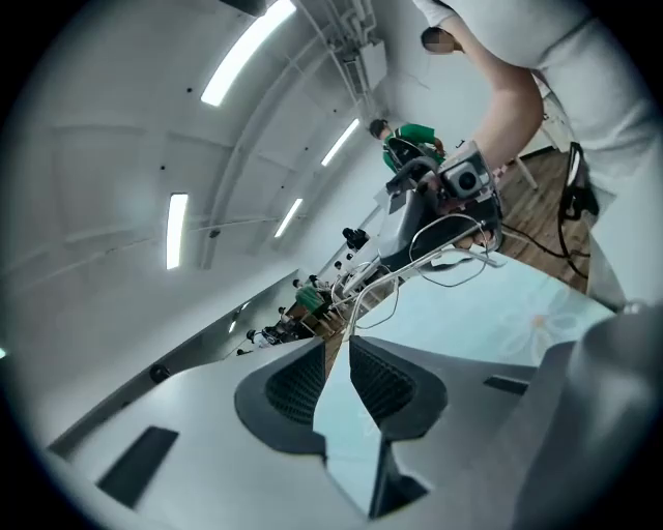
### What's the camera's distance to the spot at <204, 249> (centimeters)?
275.6 cm

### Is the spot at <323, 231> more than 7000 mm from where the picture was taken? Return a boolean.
False

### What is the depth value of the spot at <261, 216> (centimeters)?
377.7 cm

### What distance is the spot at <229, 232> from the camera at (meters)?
3.237 m

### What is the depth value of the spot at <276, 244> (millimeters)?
5394 mm

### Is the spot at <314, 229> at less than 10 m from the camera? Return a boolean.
True

